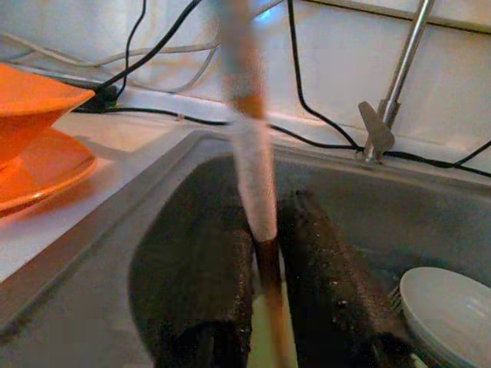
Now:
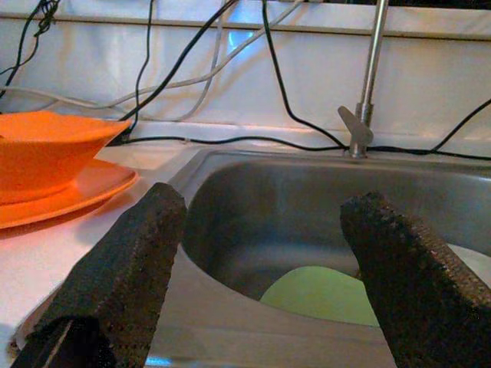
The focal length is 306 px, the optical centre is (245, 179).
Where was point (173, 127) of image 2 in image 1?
[166, 99]
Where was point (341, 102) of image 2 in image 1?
[363, 96]
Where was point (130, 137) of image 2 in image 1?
[116, 105]
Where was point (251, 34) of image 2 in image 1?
[269, 0]
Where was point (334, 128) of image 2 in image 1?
[350, 124]
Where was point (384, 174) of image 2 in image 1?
[400, 186]
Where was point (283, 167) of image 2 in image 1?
[285, 164]
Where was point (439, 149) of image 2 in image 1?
[463, 163]
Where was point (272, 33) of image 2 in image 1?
[295, 2]
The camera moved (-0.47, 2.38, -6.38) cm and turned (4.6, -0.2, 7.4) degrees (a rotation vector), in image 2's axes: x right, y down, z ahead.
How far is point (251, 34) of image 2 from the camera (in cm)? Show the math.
Same point in image 1: (269, 0)
Lens distortion: small
Without the rotation = (269, 0) rotated by (-4.6, 0.2, -7.4) degrees = (248, 30)
Shift in y = 30 − 34 = -4 px, too small to triangulate
Depth by eye ≈ 50.1 cm
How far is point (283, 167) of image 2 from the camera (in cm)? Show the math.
Same point in image 1: (285, 164)
Lens distortion: small
Without the rotation = (285, 164) rotated by (-4.6, 0.2, -7.4) degrees = (285, 183)
Shift in y = 183 − 167 = 16 px
Pixels from centre = 183 − 179 = 4 px
Depth = (focal length × move down − pixels from centre × move ahead) ÷ shift = (306 × 2.38 − 4 × (-6.38)) ÷ 16 = (728.28 − (-25.52)) ÷ 16 = 753.8 ÷ 16 = 47.1 cm
